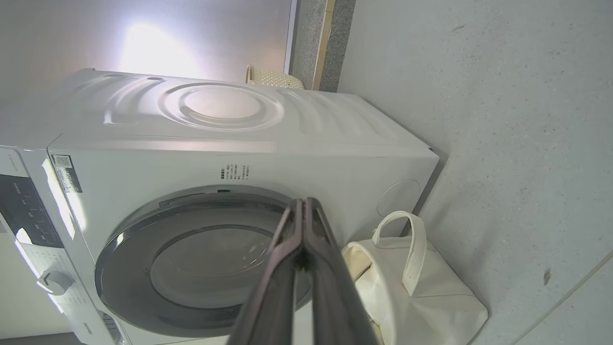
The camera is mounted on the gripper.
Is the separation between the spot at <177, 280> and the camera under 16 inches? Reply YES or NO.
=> NO
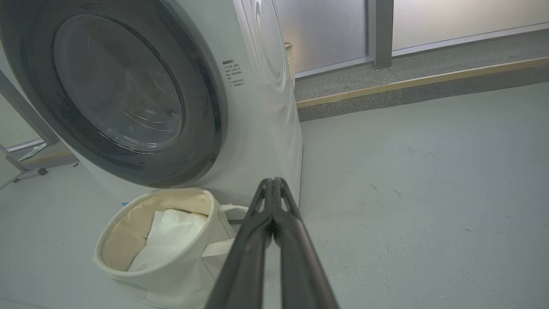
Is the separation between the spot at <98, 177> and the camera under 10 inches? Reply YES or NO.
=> NO
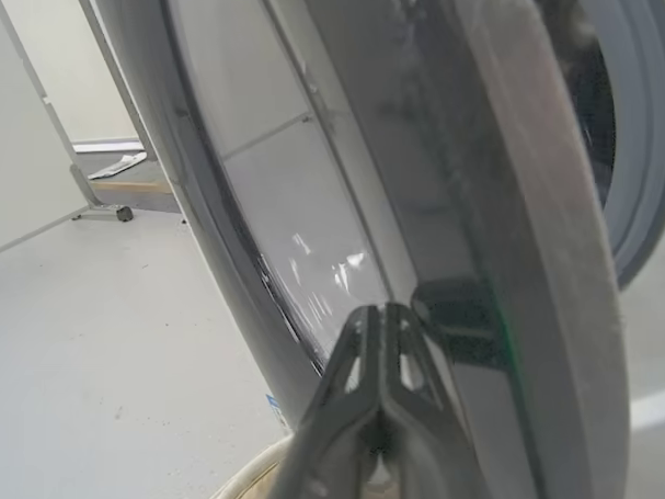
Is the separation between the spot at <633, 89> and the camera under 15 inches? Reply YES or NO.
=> YES
